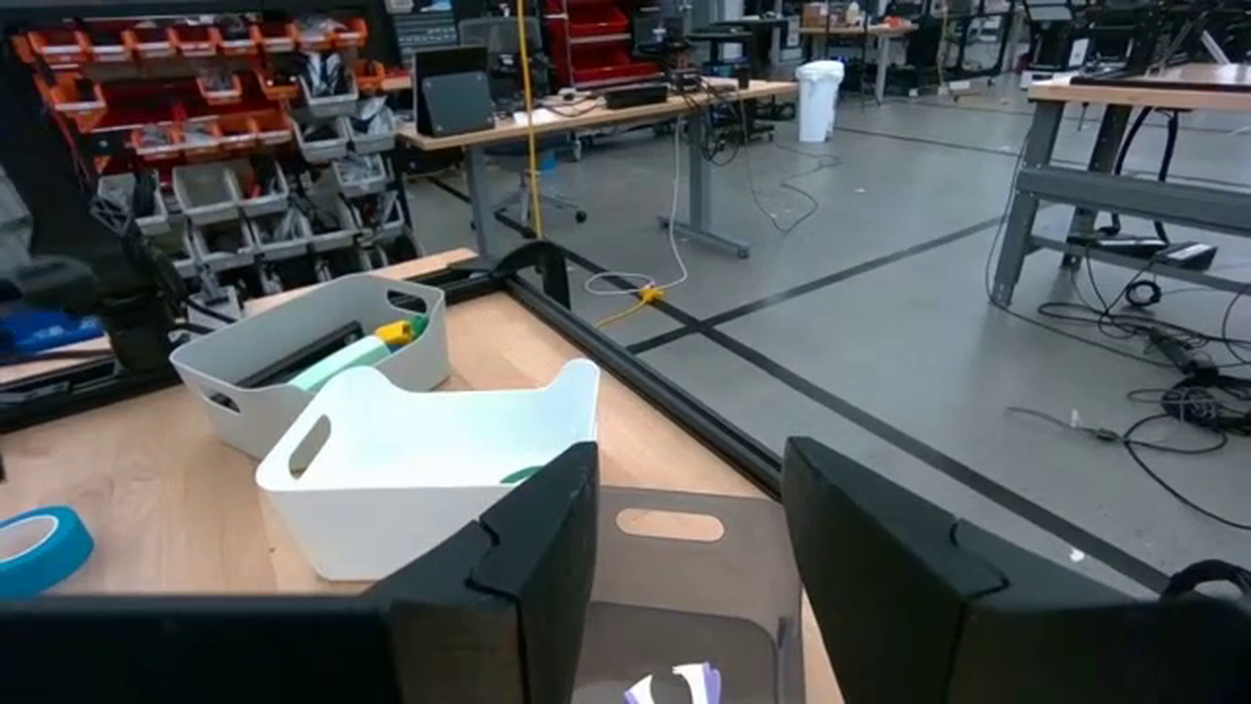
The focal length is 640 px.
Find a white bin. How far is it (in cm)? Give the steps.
Position in the image: (818, 75)
Endpoints: (819, 61), (819, 141)
Span in pixels = 141 - 61 = 80 px
Actual span ~ 60.6 cm
Depth = focal length * actual span / span in pixels = 640 * 60.6 / 80 = 484.8 cm
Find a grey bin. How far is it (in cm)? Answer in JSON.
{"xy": [255, 413], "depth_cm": 46.3}
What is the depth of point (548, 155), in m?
4.97
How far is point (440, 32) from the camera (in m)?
4.10
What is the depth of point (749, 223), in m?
3.59
